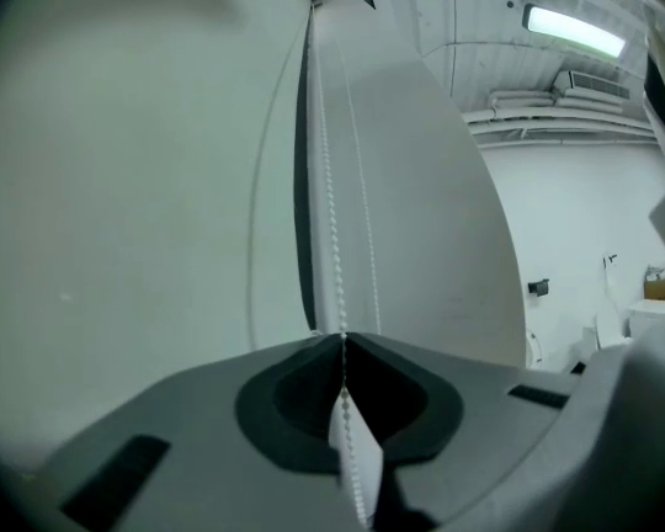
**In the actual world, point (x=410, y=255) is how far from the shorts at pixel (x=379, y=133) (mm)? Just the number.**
Not in this picture

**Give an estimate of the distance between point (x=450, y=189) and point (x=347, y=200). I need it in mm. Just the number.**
120

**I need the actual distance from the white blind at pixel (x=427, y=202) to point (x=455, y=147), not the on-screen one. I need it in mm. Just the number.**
83

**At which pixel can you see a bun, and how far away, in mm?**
No bun in this image

